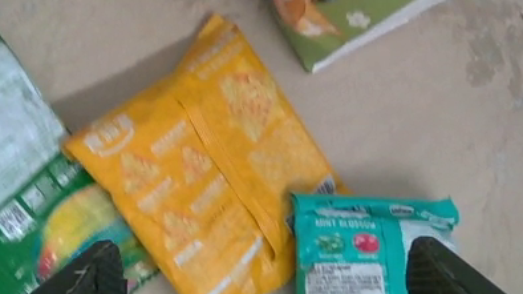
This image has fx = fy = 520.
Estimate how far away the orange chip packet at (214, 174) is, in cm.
30.2
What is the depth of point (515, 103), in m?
0.458
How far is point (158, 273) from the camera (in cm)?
27.6
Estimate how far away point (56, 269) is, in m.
0.226
